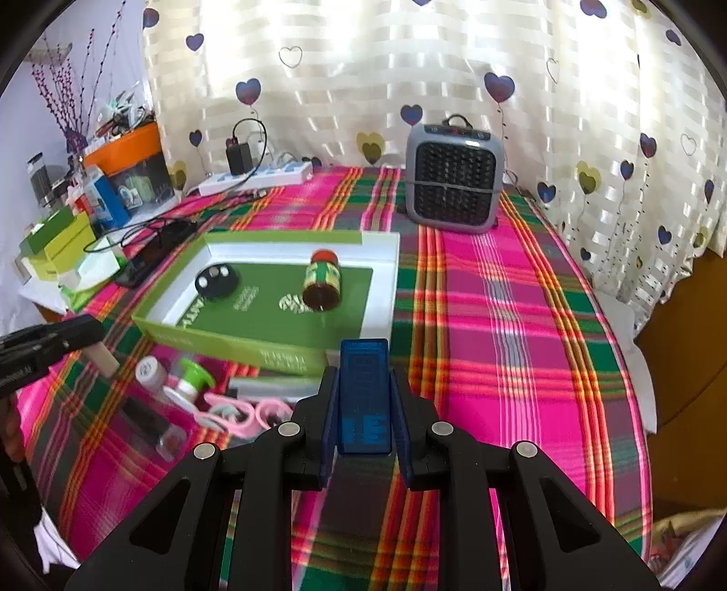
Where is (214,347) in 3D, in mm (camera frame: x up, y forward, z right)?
(-34, 197, -116)

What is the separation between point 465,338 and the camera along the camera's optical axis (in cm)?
21.7

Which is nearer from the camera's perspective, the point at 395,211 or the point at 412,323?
the point at 412,323

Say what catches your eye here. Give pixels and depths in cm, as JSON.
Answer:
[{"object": "white cap", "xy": [150, 371], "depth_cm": 18.1}, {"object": "blue translucent case", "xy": [365, 396], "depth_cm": 11.2}, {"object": "silver bar", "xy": [277, 387], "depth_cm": 18.4}]

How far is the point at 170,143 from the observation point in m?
0.442

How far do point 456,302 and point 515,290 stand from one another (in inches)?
2.83

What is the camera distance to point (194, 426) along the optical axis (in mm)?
168

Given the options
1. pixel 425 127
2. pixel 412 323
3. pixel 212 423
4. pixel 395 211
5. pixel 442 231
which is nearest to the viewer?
pixel 212 423

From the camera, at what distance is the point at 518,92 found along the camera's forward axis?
34.4cm

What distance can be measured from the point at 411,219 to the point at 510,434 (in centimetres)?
27.5

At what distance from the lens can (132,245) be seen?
1.266ft

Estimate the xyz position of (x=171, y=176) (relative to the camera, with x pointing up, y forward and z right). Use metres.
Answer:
(0.300, 0.493, -0.445)

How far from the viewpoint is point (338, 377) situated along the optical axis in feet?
0.378

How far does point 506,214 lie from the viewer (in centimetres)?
38.5

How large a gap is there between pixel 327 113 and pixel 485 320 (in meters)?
0.502

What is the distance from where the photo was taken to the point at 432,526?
0.120 metres

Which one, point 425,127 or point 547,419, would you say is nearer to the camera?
point 547,419

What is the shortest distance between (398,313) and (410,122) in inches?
16.82
